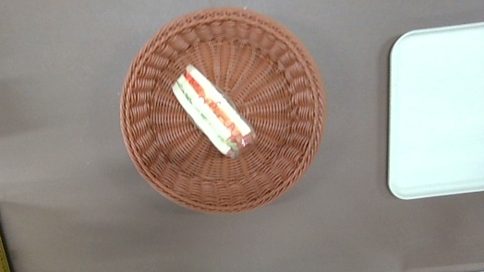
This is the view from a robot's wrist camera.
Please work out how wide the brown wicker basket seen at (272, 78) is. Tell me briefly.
The brown wicker basket seen at (272, 78): about 290 mm.

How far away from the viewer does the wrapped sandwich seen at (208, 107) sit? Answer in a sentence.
It's 476 mm away.

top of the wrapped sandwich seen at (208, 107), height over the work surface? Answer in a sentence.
It reaches 129 mm.

